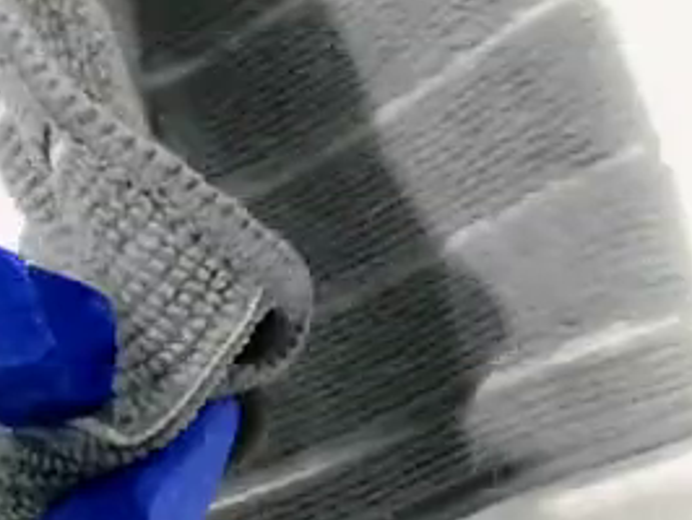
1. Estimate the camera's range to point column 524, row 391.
171 mm.
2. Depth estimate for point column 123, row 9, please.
177 mm.
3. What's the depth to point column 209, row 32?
174 mm.
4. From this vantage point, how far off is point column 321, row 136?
171 mm.
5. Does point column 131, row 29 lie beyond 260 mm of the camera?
No.
